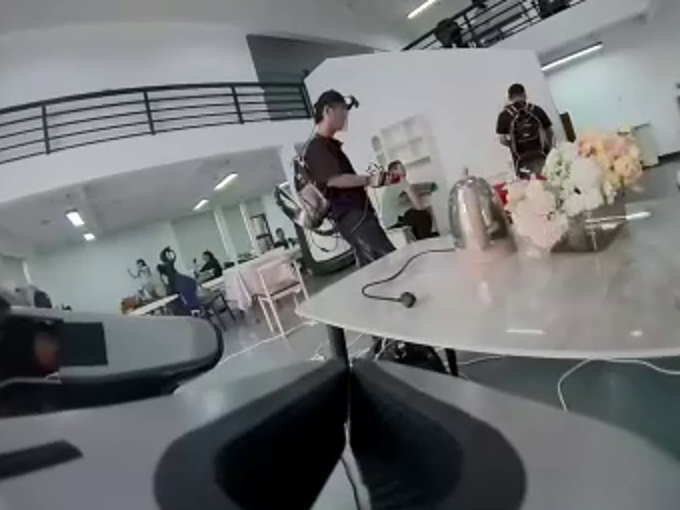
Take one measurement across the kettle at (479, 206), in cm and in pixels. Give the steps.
Actual size ≈ 18.6 cm
Endpoints: (479, 177), (479, 253)
Size in the image = 253 - 177 = 76 px
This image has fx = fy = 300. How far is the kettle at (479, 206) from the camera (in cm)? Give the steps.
Depth = focal length × actual size / size in the image = 300 × 18.6 / 76 = 73.4 cm
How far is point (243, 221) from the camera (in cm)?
822.0
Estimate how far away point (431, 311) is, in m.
0.537
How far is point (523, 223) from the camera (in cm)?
55.9
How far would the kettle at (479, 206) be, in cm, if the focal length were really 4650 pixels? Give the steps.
Depth = focal length × actual size / size in the image = 4650 × 18.6 / 76 = 1138.0 cm
